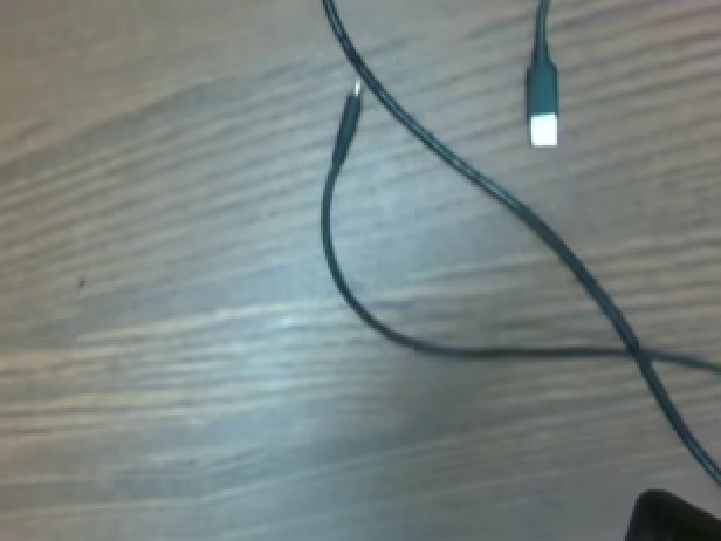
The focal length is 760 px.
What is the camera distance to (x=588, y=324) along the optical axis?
1.254 ft

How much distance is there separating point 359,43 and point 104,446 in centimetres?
24.8

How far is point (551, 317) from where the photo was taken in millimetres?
383

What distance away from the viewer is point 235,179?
1.277 ft

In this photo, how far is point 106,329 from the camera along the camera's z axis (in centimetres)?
38.9

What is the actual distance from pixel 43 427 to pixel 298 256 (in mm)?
164

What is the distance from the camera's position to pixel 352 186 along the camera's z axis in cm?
38.7

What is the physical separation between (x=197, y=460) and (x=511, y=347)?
16.7cm

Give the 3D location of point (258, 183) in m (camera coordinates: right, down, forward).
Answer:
(-0.053, -0.045, 0.389)

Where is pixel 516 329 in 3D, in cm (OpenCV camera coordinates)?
(7.4, 2.8, 38.3)

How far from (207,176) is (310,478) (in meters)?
0.163

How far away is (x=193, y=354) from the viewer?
1.270 ft

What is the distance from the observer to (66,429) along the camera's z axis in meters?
0.388

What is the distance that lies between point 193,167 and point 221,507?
175 millimetres

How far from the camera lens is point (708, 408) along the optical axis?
1.246 feet

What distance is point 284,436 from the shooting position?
0.385 m

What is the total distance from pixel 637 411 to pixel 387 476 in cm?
12.2

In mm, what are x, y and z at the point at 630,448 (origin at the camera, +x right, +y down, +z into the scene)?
(125, 84, 380)
